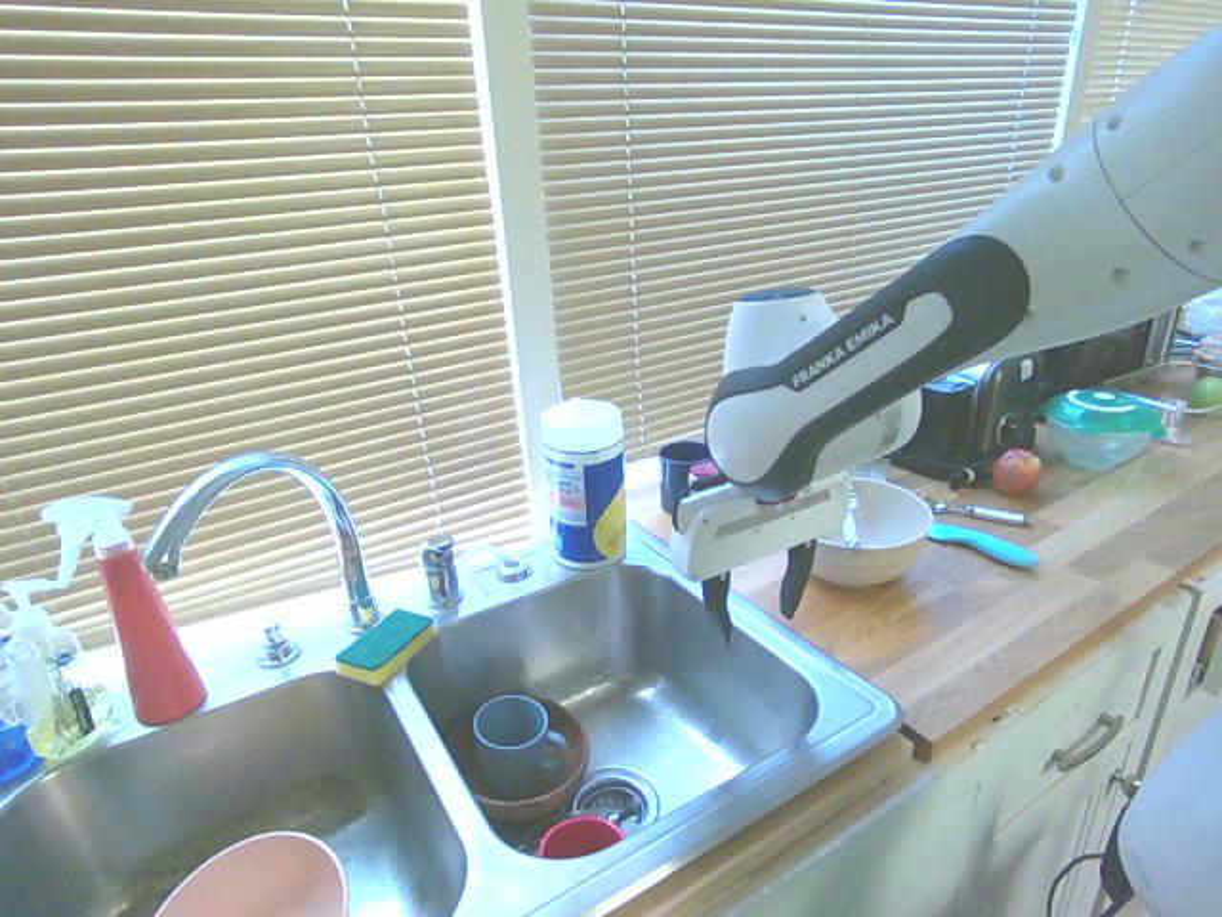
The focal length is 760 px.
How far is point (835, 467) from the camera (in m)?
0.555
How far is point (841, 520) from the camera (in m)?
0.766
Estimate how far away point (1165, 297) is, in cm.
38.6
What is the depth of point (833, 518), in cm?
76.0
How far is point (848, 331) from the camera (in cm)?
46.4
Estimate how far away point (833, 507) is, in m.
0.754
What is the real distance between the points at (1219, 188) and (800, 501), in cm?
43.3
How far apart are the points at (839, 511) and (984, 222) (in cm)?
39.0
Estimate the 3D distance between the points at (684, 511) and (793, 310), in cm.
19.7
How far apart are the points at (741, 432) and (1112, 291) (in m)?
0.231
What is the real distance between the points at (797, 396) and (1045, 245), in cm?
16.4
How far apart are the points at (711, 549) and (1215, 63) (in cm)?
47.4
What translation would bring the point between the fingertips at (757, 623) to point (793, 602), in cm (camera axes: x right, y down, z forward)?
3.8, -2.1, 0.2
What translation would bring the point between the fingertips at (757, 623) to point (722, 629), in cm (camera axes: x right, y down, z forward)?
-4.1, -0.2, -3.6
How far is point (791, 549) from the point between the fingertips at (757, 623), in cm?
8.7
